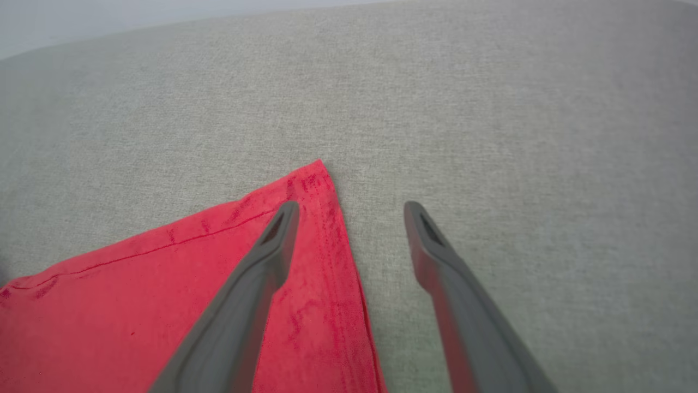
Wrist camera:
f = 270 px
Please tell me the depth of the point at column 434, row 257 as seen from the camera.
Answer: It's roughly 7.9 cm from the lens.
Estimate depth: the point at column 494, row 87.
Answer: It's 19.6 cm away.
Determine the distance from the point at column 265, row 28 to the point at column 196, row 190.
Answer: Looks like 20.2 cm.
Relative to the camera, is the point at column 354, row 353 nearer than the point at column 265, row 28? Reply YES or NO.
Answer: YES
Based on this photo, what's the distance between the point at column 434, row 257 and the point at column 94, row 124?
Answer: Approximately 32.6 cm.
